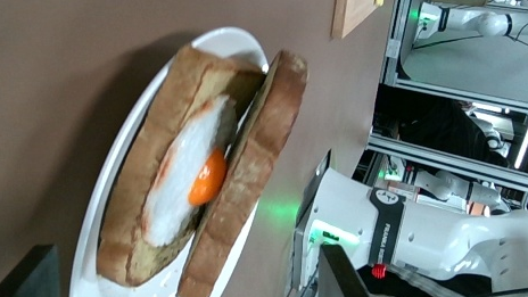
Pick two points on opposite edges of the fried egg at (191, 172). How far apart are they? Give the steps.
Actual span ≈ 8.6 cm
Edge pixels: (156, 244), (229, 98)
Span in pixels = √((229 − 156)² + (244 − 98)²) = 163 px
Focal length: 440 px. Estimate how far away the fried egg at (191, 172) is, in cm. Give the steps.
Distance from the camera = focal length × actual span ÷ span in pixels = 440 × 8.6 ÷ 163 = 23.2 cm
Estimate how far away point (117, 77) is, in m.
0.231
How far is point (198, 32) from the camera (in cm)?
29.7
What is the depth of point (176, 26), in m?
0.272
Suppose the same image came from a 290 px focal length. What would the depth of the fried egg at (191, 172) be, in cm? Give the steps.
Distance from the camera = focal length × actual span ÷ span in pixels = 290 × 8.6 ÷ 163 = 15.3 cm
